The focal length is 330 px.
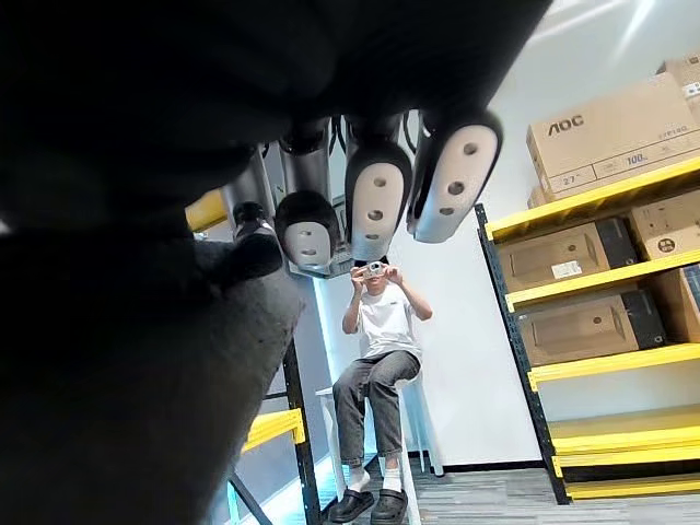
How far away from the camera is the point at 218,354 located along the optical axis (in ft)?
0.28

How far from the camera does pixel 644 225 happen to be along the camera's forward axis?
4.850 ft

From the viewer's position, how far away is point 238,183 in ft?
0.35

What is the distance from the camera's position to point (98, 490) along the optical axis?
0.06 meters

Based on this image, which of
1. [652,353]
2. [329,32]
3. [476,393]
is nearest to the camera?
[329,32]

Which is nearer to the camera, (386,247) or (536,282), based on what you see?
(386,247)

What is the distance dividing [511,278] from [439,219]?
1.84 metres

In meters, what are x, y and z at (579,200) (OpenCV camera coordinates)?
(1.021, -0.314, 1.406)

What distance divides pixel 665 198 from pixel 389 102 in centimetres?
204.2

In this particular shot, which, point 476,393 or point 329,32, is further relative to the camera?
point 476,393

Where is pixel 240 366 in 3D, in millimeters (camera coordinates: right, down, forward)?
(-27, 25, 88)

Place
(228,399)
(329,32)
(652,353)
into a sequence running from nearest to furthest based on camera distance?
(329,32) → (228,399) → (652,353)

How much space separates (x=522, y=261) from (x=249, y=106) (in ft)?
6.27

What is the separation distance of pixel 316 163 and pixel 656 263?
73.39 inches

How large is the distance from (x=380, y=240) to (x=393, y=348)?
65.88 inches

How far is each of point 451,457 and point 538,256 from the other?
1.27 metres

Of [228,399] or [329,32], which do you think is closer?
[329,32]

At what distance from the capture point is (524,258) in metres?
1.71

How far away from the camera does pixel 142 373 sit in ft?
0.24

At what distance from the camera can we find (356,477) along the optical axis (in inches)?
54.25

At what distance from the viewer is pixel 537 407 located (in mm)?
1320

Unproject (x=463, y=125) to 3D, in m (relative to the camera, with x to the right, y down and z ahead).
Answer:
(0.026, -0.032, 0.070)

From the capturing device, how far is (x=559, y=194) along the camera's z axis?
1.51 metres
